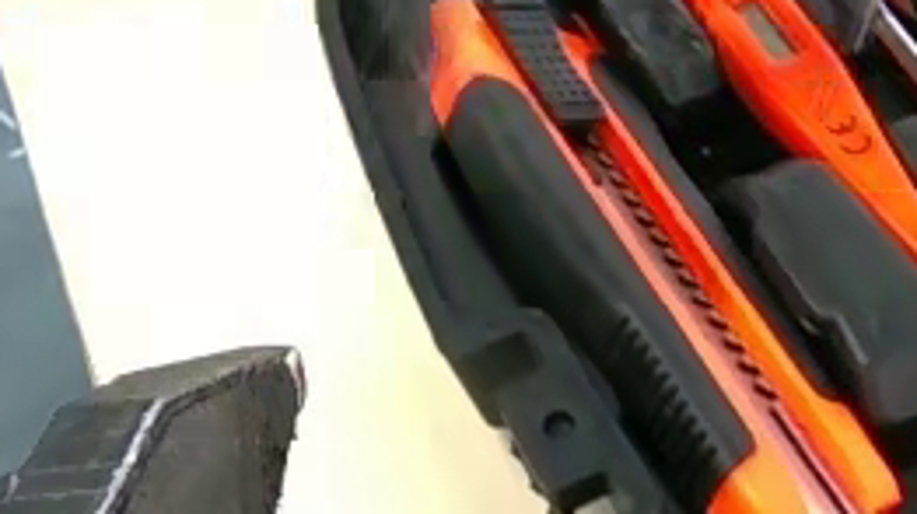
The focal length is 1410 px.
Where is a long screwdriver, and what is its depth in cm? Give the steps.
Pixel: (589, 211)
Endpoints: (598, 367), (731, 270)
Apparent size = √((731 − 598)² + (367 − 270)²) = 165 px
True size ≈ 2.7 cm
Distance from the camera = focal length × true size ÷ apparent size = 1410 × 2.7 ÷ 165 = 23.1 cm
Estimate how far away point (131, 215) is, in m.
0.27
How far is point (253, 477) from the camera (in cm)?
9.5
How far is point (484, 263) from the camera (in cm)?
22.9
